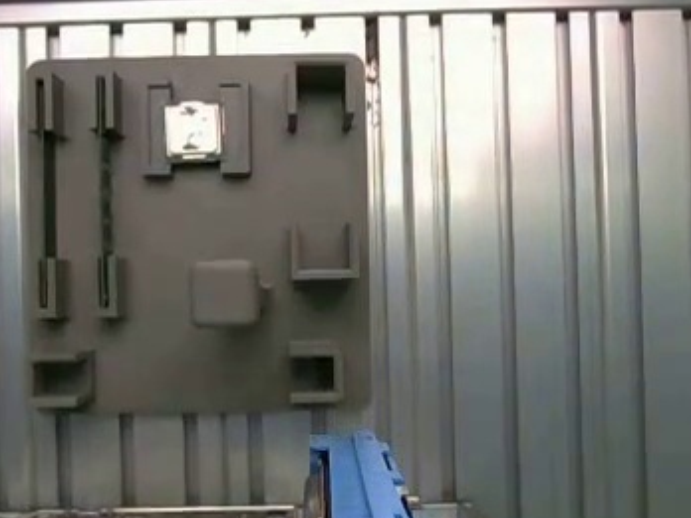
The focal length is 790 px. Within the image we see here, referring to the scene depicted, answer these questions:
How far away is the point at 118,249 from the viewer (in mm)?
474

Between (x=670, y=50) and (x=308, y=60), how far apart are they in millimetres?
232

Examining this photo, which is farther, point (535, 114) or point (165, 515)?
point (535, 114)

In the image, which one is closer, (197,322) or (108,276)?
(197,322)

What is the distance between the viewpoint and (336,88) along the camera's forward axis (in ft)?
1.596

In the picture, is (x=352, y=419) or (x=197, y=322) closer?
(x=197, y=322)

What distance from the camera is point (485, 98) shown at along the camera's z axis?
502 mm

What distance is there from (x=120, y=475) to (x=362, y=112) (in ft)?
0.884

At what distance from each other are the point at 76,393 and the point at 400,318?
199 millimetres

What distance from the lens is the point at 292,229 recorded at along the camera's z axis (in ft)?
1.527

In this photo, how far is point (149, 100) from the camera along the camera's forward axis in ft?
1.551

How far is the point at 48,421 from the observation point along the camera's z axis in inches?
18.65

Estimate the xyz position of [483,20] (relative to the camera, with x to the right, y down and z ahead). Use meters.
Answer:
(0.086, -0.149, 0.505)

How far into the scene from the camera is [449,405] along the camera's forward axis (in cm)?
48.8

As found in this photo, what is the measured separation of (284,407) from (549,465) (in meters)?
0.169

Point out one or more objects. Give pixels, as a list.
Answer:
- grey plate [203,247]

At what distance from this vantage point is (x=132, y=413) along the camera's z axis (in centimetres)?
47.0

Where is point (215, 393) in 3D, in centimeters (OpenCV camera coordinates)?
(-8.0, 8.3, 47.4)
